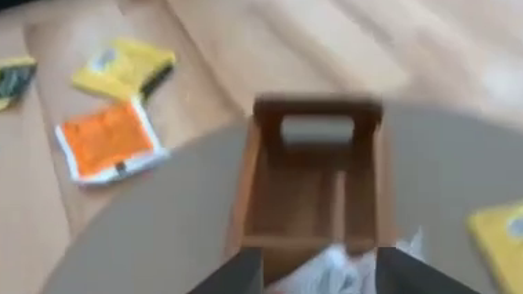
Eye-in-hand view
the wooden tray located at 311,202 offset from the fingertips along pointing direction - 6.0 in
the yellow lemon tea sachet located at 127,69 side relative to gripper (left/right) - left
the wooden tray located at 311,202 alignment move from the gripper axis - right: 0.3 in / down: 1.8 in
